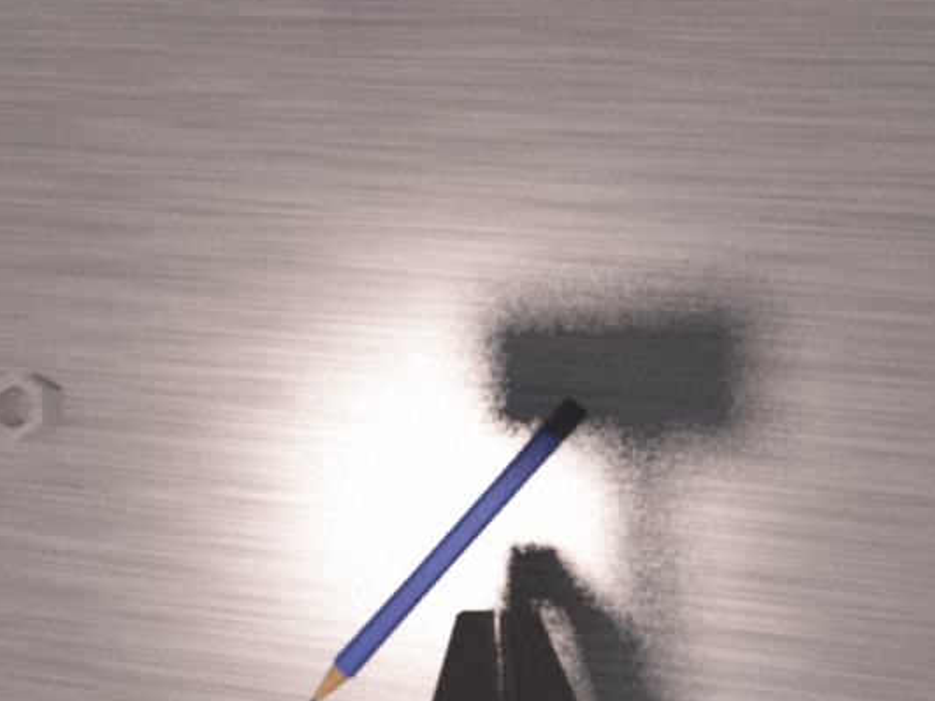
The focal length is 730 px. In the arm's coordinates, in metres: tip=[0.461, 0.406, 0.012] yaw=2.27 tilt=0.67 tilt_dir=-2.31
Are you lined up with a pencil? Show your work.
Pencil: at (452, 547)
Going straight down, the gripper lands at: (505, 557)
Error right in the image ≈ -0.015 m
Error up in the image ≈ 0.004 m
Image right, in the arm's axes = (cos(yaw), sin(yaw)) = (cos(2.27), sin(2.27)) = (-0.644, 0.765)
Image up, in the arm's axes = (-sin(yaw), cos(yaw)) = (-0.765, -0.644)
Move = error right × image right + error up × image up = -0.015 × (-0.644, 0.765) + 0.004 × (-0.765, -0.644) = (0.007, -0.014) m
Goal = tip + move = (0.461, 0.406) + (0.007, -0.014) = (0.468, 0.392) m
Distance to move = √(0.007² + (-0.014)²) = 0.016 m
Lined up (within 0.02 m)? 0.016 < 0.02, so yes
